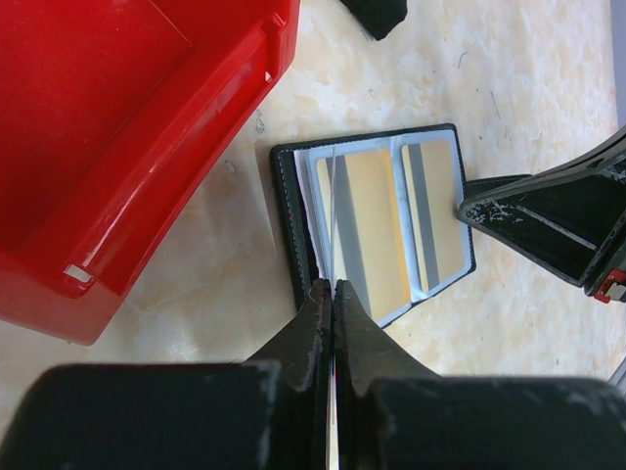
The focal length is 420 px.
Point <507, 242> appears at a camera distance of 25.0 centimeters.
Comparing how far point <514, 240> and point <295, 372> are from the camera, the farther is point <514, 240>.
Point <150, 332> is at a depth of 15.5 centimeters.
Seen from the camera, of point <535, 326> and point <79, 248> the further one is point <535, 326>.
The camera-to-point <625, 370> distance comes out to 57.4 centimeters.
